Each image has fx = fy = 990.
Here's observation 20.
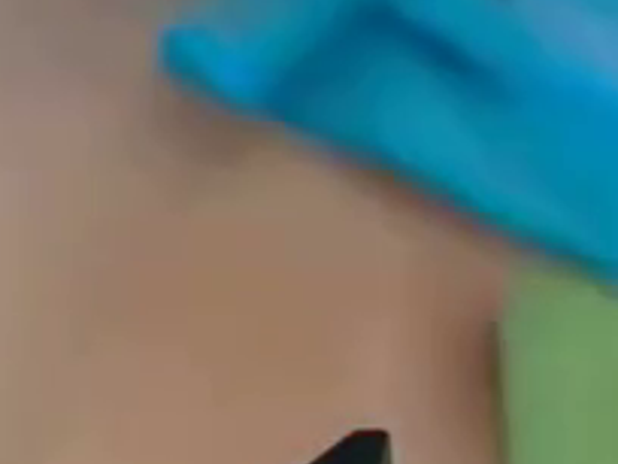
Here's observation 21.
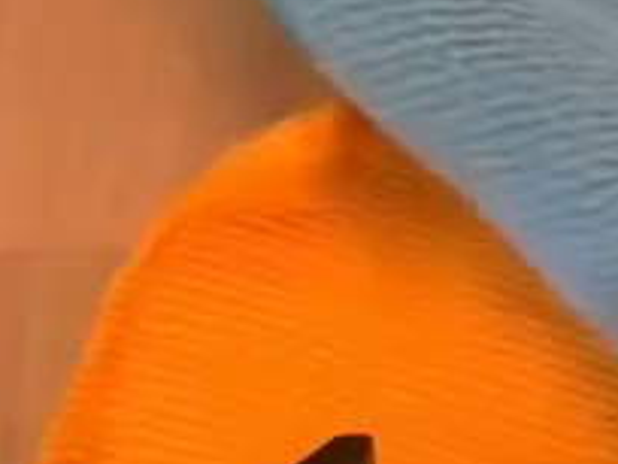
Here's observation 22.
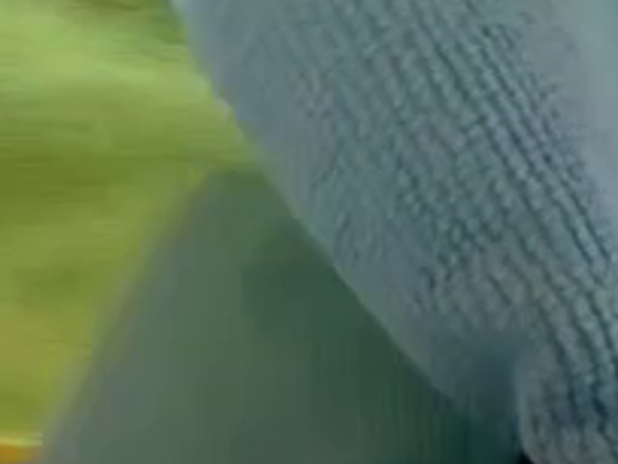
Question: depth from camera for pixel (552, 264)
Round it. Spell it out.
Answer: Ten centimetres.

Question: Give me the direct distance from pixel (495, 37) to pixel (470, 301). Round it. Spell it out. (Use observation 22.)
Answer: Three centimetres.

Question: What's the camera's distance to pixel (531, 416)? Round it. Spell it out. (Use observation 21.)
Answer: Twelve centimetres.

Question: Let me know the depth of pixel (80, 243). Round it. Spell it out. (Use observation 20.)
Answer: Twenty-two centimetres.

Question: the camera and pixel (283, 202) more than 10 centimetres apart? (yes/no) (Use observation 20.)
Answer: Yes.

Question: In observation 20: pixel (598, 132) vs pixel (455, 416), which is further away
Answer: Pixel (598, 132).

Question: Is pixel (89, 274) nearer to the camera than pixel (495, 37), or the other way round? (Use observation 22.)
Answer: Pixel (495, 37).

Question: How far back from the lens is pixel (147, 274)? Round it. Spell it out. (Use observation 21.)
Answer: Thirteen centimetres.

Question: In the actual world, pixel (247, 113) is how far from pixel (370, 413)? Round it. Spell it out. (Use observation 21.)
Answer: Five centimetres.

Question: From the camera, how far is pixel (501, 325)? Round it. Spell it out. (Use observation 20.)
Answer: Twenty-one centimetres.

